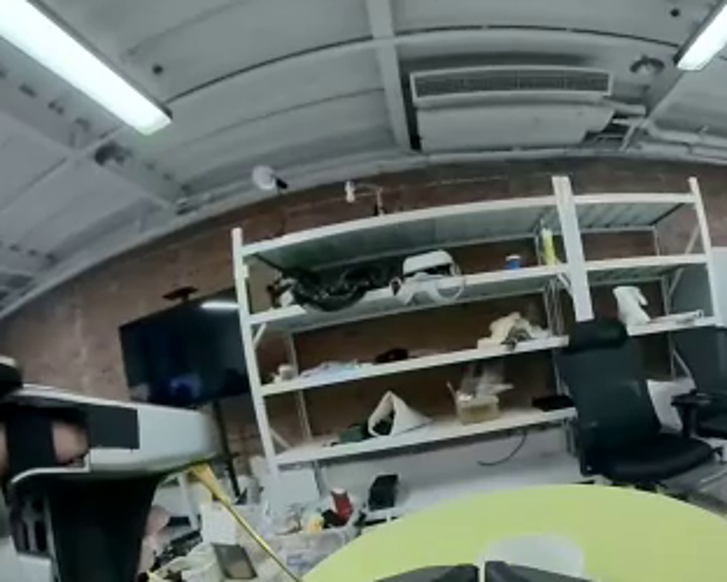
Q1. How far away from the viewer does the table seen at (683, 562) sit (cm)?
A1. 22.0 cm

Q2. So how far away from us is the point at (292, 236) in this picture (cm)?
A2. 243.3 cm

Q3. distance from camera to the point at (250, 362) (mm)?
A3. 2320 mm

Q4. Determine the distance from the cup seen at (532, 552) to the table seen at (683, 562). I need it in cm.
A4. 22.0 cm

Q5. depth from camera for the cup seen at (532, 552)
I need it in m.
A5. 0.265 m

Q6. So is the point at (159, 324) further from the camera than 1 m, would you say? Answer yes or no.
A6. Yes

